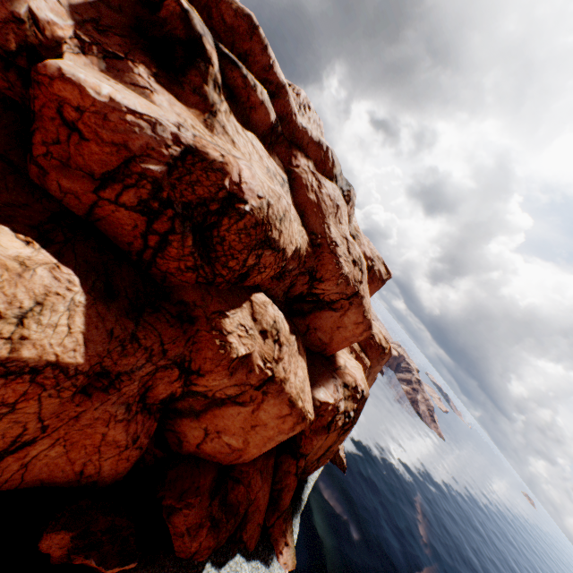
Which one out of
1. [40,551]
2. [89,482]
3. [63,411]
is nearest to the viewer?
[63,411]

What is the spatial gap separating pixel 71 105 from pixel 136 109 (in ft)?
9.66

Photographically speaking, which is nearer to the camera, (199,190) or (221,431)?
(199,190)

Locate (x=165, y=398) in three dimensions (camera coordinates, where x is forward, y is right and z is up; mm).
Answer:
(19891, -8422, -7801)

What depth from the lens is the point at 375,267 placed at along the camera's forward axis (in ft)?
138

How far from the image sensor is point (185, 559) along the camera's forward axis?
2172 centimetres

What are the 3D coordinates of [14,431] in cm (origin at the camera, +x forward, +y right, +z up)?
(1366, -1296, -690)

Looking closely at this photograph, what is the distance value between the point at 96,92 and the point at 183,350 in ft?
49.0

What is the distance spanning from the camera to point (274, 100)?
28.1 metres

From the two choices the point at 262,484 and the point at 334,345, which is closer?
the point at 262,484

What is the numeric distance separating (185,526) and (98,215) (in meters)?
23.3

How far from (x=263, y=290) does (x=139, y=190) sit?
1343cm

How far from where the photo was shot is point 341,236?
1299 inches

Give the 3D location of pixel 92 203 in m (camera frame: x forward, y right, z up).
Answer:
(15.81, -10.70, 4.57)

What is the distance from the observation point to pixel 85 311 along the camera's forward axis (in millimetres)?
13445

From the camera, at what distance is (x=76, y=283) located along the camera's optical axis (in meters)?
13.1

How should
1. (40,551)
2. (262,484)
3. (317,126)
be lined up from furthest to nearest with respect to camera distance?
(317,126) > (262,484) > (40,551)

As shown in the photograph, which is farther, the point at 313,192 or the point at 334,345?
the point at 334,345

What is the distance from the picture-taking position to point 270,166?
26.2m

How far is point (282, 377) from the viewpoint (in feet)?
78.9

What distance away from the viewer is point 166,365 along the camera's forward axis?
1900 cm

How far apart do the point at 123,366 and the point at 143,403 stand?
14.1ft

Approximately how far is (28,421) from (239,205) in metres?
15.6
